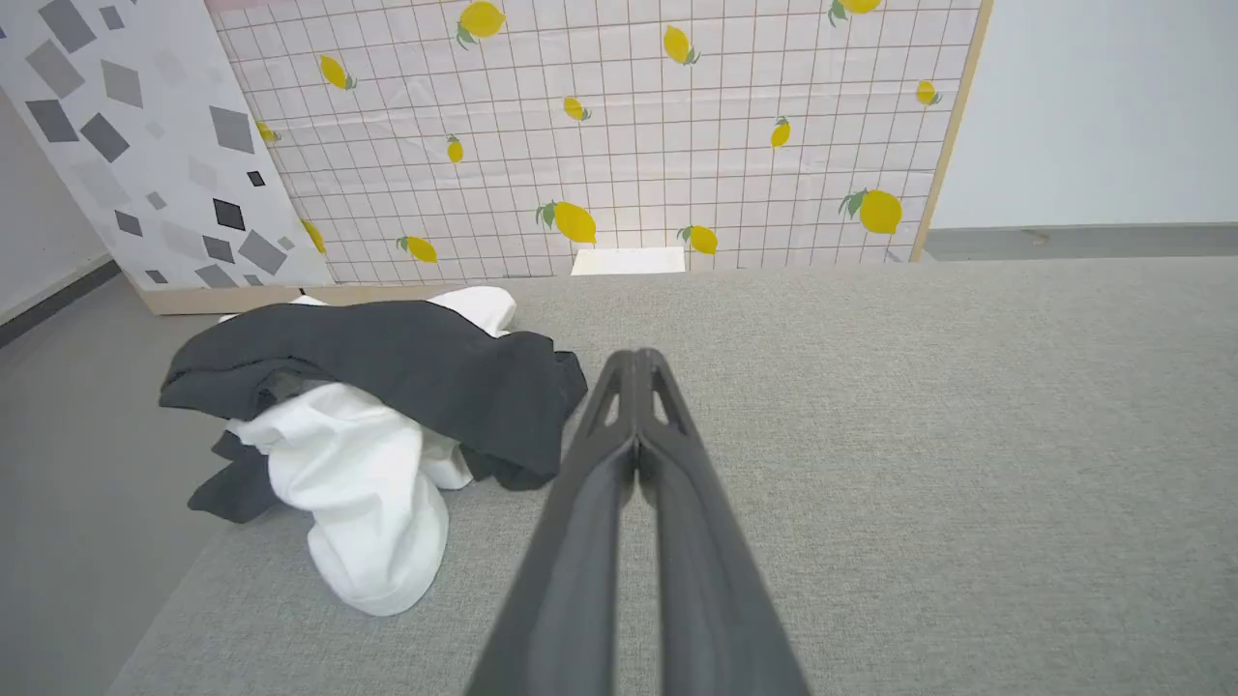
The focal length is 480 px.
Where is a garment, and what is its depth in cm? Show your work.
Position in the image: (377, 424)
Endpoints: (314, 389), (433, 579)
Span in the image = √((433 - 314)² + (579 - 389)²) = 224 px
Physical span ≈ 11.0 cm
Distance = focal length · physical span / span in the image = 480 · 11.0 / 224 = 23.6 cm
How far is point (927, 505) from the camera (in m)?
0.24
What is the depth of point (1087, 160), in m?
0.99
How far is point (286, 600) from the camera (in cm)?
24.2
